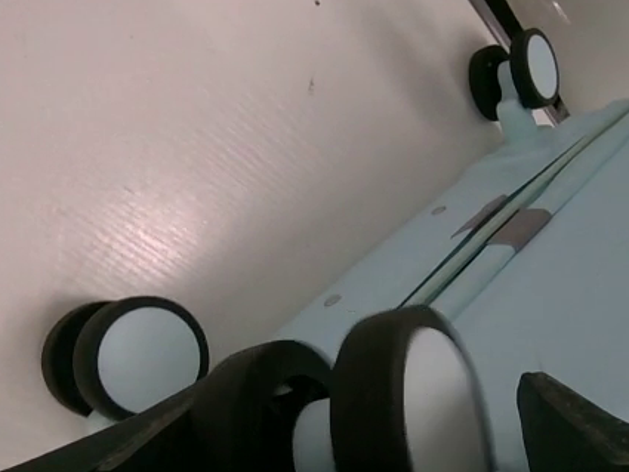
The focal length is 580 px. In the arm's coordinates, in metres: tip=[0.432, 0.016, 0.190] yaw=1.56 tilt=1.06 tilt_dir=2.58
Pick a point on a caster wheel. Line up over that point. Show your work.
Caster wheel: at (413, 457)
Spot straight below the gripper: (376, 382)
Error right in the picture ≈ -0.021 m (measured in the arm's xy plane; from this camera angle, the point appears right of the landing spot)
Error up in the picture ≈ -0.008 m
Picture right, in the arm's axes = (cos(yaw), sin(yaw)) = (cos(1.56), sin(1.56)) = (0.011, 1.000)
Picture up, in the arm's axes = (-sin(yaw), cos(yaw)) = (-1.000, 0.011)
Move = error right × picture right + error up × picture up = -0.021 × (0.011, 1.000) + (-0.008) × (-1.000, 0.011) = (0.008, -0.021) m
New position = tip + move = (0.432, 0.016) + (0.008, -0.021) = (0.440, -0.005) m
Distance to move = √(0.008² + (-0.021)²) = 0.022 m
Already lined up (within 0.02 m)? 0.022 ≥ 0.02, so no
